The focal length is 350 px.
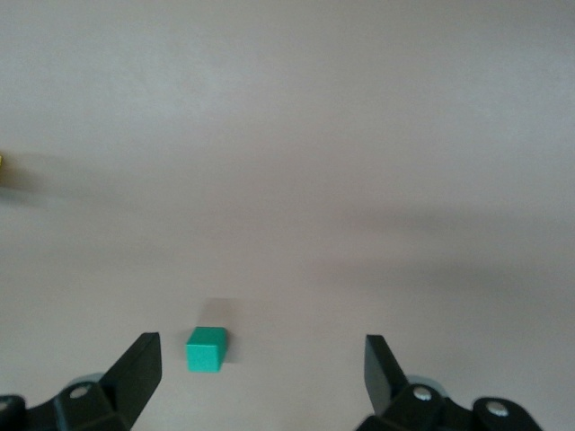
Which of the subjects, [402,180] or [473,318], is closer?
[402,180]

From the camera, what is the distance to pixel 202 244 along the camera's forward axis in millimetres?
533

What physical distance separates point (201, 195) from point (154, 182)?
0.240ft

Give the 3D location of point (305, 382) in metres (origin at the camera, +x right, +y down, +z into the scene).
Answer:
(0.027, 0.279, 0.585)

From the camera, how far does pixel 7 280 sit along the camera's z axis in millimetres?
566

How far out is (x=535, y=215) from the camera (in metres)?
0.496

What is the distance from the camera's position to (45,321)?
22.90 inches

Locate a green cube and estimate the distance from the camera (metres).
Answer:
[206,349], 0.524 metres

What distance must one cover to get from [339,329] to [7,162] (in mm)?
569

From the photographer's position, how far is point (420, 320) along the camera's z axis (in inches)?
21.46

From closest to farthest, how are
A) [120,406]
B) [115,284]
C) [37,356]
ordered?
[120,406]
[115,284]
[37,356]

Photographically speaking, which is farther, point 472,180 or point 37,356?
point 37,356

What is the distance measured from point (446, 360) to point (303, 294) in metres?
0.259

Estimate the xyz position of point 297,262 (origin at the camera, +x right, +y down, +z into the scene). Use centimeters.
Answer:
(1.2, 7.0, 53.2)

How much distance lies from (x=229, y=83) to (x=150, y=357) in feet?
1.355

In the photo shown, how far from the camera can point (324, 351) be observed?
1.865ft

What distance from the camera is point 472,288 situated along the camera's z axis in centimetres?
52.8

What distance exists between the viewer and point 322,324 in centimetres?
55.6
